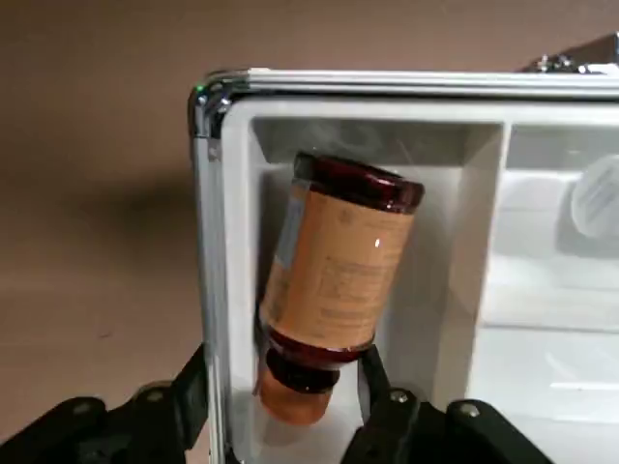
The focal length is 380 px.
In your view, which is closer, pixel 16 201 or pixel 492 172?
pixel 492 172

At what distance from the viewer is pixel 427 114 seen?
109 mm

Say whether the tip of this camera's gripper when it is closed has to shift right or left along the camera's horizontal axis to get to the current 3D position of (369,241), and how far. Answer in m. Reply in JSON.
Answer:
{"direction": "right", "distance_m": 0.026}

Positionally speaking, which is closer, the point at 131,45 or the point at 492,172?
the point at 492,172

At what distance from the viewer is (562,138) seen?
136 mm

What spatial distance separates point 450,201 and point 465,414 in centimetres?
8.1

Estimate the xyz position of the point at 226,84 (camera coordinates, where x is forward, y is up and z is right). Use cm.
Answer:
(10.7, 4.4, -2.4)

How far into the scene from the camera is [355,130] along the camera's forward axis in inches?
5.41

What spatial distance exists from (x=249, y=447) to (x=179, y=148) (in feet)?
0.565

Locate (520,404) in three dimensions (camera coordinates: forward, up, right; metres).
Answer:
(0.172, -0.077, 0.097)

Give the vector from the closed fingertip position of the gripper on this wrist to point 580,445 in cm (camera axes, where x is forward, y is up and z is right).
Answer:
(0.4, -3.9, 12.4)

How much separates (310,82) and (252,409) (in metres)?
0.117

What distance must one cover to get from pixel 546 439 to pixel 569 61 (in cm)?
15.3

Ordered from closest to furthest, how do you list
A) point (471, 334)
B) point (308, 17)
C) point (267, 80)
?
point (267, 80), point (471, 334), point (308, 17)

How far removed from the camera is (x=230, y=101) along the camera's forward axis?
110 mm

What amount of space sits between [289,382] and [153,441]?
0.197 ft

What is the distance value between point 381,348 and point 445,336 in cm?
2.9

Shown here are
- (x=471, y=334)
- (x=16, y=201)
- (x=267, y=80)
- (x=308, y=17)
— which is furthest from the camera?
(x=16, y=201)

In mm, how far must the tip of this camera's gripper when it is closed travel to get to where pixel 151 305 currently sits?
146

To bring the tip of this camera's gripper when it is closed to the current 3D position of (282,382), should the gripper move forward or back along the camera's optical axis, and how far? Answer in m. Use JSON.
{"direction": "back", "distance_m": 0.022}

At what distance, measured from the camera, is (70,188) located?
243 millimetres

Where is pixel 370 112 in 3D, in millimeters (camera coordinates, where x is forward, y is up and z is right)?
(110, 37, 17)

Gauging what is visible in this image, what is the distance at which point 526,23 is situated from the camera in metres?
0.203

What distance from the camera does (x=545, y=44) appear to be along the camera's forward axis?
0.205 meters

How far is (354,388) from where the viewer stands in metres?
0.170

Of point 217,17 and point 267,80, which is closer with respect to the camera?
point 267,80

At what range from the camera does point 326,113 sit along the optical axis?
11.0cm
